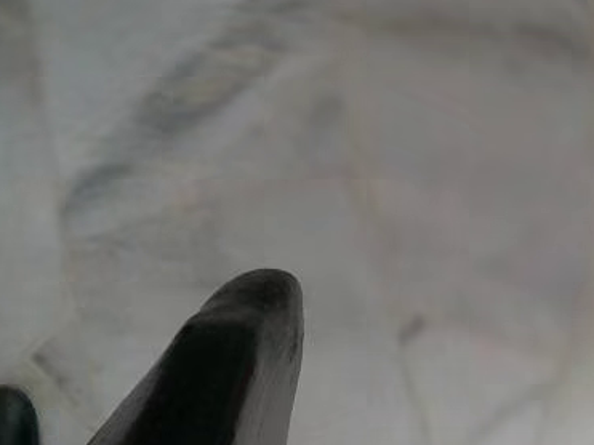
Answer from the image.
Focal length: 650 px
point x=132, y=98 z distance from camera (inches): 29
point x=80, y=250 z distance from camera (inches): 27
point x=159, y=240 z distance from camera (inches): 27
point x=572, y=204 z distance from camera (inches): 27
point x=383, y=328 z distance from camera (inches): 26
point x=52, y=352 z distance from camera (inches): 26
